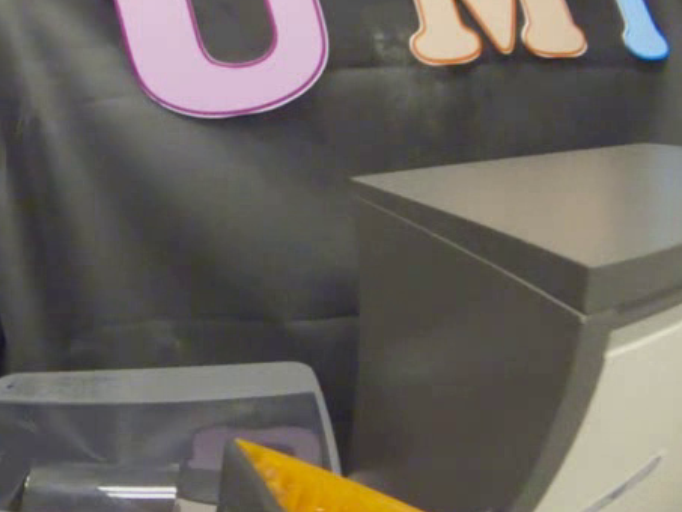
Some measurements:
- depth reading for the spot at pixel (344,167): 359 millimeters
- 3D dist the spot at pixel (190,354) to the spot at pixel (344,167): 202 millimeters
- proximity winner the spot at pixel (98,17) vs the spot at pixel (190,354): the spot at pixel (98,17)
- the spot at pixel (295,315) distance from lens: 379 millimeters
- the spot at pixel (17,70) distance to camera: 288 millimeters
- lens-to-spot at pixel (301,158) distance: 353 millimeters
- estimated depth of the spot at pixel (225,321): 370 millimeters
